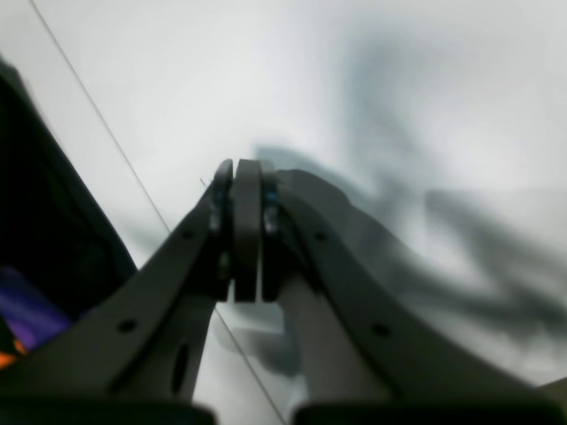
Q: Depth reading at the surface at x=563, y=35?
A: 94mm
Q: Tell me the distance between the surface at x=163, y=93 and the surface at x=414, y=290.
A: 126mm
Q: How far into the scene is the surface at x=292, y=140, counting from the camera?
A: 122mm
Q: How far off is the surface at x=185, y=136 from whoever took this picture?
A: 135mm
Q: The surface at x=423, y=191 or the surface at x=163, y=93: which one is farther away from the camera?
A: The surface at x=163, y=93
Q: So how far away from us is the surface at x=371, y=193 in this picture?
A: 118mm
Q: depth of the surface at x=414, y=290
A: 121mm
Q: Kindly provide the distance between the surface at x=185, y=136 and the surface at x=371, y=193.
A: 79mm
